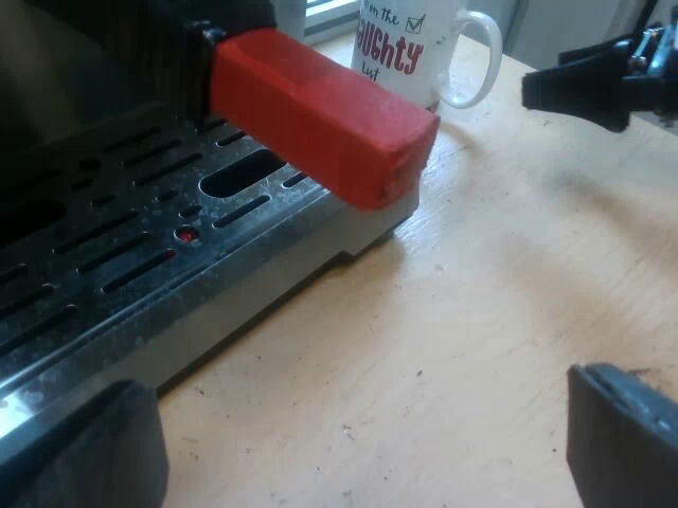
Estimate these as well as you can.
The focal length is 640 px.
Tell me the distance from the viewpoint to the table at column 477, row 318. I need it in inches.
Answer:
14 inches
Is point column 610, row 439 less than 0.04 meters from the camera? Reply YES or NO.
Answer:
NO
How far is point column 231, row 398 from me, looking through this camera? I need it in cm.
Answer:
30 centimeters
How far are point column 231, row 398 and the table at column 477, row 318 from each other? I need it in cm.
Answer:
15 centimeters
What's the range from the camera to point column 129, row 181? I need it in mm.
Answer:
311 millimeters
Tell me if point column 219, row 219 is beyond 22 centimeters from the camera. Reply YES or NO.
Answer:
YES
